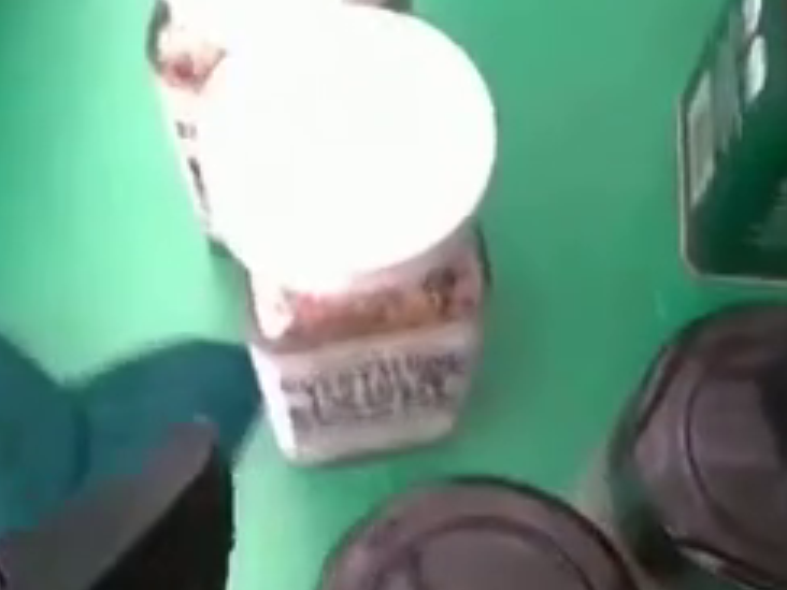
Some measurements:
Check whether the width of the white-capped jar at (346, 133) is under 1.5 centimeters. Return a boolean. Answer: False
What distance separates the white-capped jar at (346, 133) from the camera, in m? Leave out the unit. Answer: 0.156
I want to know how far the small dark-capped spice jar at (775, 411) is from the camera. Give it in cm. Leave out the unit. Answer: 14.5
